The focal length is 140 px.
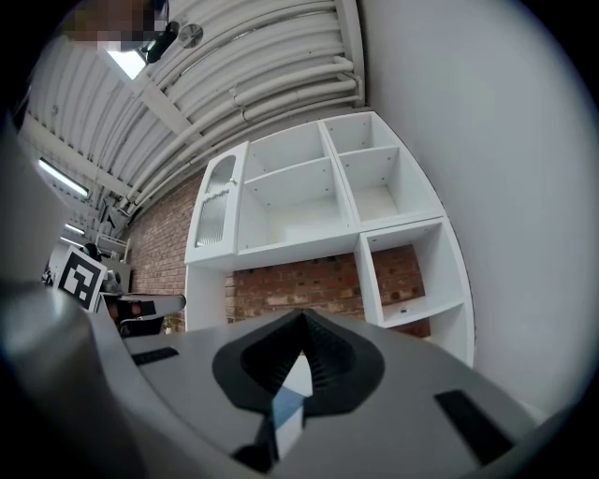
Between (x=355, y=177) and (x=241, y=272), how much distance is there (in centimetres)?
78.9

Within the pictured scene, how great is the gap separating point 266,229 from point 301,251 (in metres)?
0.299

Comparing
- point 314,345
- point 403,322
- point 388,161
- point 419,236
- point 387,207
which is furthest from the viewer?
point 387,207

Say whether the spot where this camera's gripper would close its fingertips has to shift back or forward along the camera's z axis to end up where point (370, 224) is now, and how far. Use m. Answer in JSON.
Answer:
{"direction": "forward", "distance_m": 0.268}

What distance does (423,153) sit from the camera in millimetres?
630

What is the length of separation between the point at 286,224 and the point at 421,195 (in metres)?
0.595

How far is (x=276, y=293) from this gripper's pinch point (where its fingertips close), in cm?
63.4

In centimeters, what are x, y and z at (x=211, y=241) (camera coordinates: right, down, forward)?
(-35.3, 0.6, 49.4)

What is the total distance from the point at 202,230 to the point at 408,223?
0.755 metres

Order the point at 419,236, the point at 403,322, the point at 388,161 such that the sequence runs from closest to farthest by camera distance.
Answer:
the point at 403,322, the point at 419,236, the point at 388,161

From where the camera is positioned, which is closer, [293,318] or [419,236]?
[293,318]

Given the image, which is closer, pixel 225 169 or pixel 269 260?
pixel 269 260

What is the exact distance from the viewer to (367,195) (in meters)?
0.652

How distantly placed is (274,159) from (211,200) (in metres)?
0.440

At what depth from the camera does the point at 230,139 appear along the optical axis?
44.05 inches

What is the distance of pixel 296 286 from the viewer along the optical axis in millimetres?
674

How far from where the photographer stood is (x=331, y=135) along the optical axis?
65.6cm

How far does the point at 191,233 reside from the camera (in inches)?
21.40

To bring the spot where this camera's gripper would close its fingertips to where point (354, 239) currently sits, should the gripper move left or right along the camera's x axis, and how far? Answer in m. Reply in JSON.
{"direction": "right", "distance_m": 0.167}

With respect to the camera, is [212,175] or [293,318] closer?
[293,318]

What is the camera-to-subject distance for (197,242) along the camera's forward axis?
0.522m

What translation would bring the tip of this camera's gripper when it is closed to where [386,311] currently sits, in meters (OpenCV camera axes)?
(0.293, 0.192, 0.312)

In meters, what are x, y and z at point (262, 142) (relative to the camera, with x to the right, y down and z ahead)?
(-0.222, -0.537, 0.672)

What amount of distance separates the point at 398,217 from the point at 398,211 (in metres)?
0.295

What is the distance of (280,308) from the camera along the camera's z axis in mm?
660

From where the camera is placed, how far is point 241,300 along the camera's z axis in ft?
2.383

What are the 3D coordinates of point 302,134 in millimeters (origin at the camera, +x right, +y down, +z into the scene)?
(-2, -568, 655)
